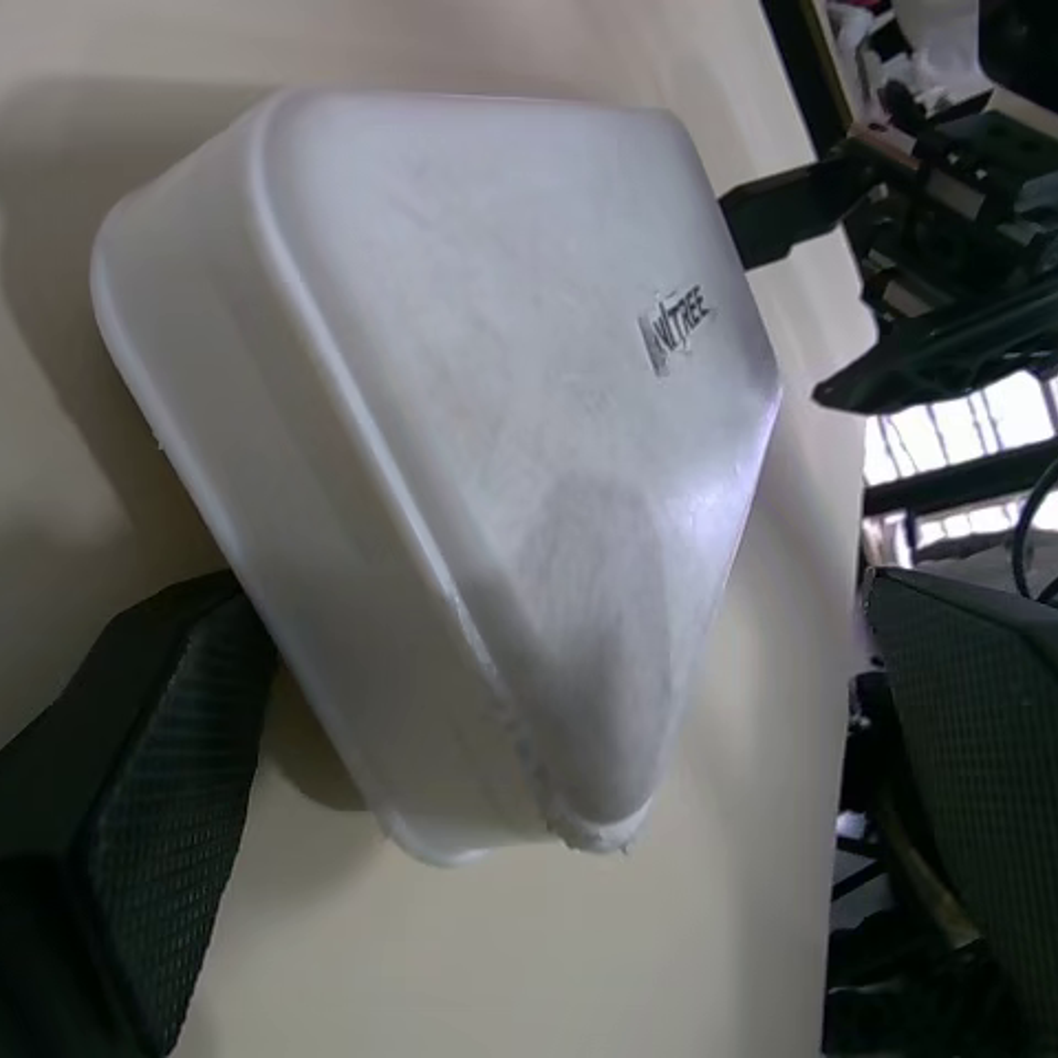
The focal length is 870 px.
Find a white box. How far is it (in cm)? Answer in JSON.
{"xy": [439, 347], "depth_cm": 8.0}
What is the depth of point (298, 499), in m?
0.075
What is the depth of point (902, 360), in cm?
22.0
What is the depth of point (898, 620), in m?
0.091
